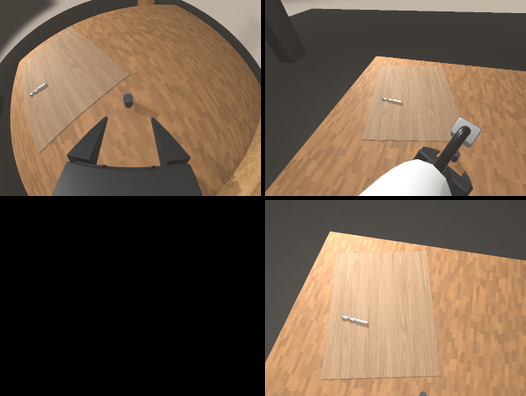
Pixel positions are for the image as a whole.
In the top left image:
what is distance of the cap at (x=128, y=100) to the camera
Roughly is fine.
189 millimeters.
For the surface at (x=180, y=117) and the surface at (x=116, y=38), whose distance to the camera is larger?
The surface at (x=116, y=38).
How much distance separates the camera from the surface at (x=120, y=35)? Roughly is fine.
317 millimeters.
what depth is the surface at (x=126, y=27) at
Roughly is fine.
338 millimeters.
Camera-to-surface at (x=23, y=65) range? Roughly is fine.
301 millimeters.
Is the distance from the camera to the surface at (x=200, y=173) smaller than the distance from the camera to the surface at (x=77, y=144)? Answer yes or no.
No.
